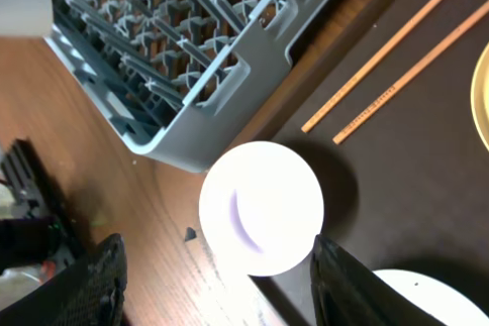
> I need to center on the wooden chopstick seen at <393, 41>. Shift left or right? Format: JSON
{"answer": "right"}
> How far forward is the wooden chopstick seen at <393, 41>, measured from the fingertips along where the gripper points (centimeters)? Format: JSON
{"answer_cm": 25.1}
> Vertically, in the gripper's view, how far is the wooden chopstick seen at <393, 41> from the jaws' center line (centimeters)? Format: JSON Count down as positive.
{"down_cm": -3.0}
